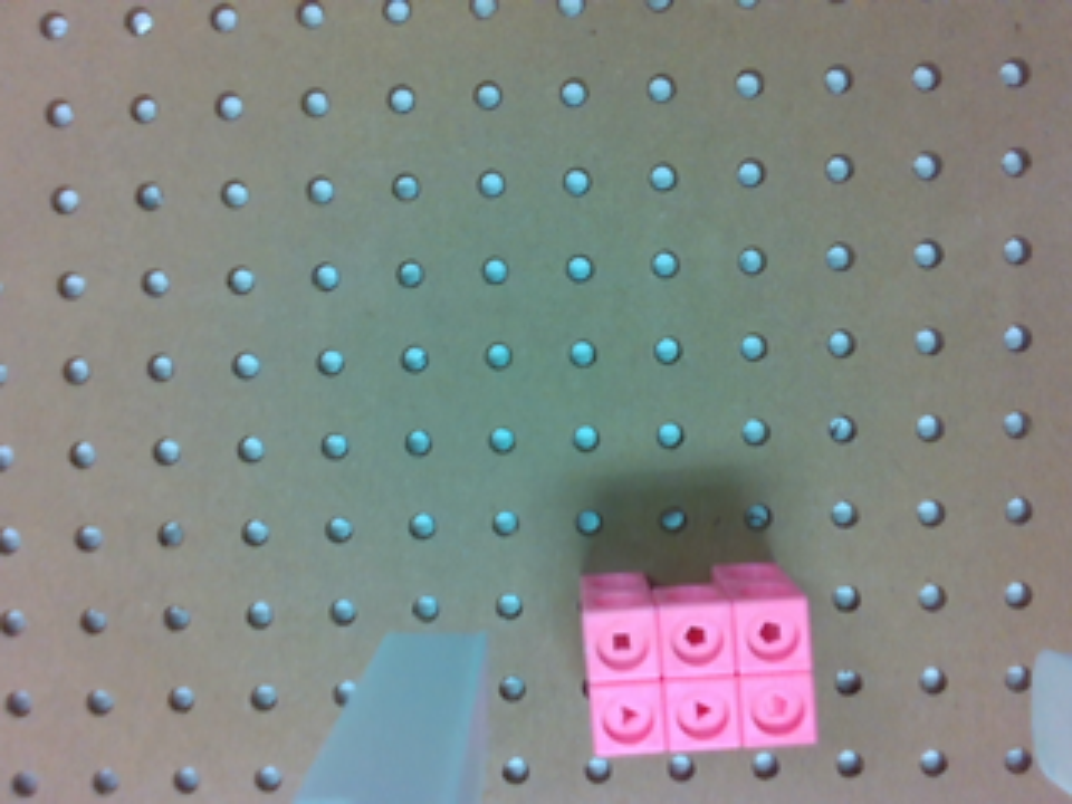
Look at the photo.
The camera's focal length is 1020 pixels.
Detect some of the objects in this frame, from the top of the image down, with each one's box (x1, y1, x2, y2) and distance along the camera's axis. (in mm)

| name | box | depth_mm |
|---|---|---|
| pink plastic block | [714, 563, 811, 673] | 273 |
| pink plastic block | [580, 573, 660, 683] | 271 |
| pink plastic block | [653, 583, 737, 680] | 271 |
| pink plastic block | [737, 673, 817, 747] | 275 |
| pink plastic block | [663, 677, 740, 754] | 273 |
| pink plastic block | [590, 680, 667, 757] | 274 |

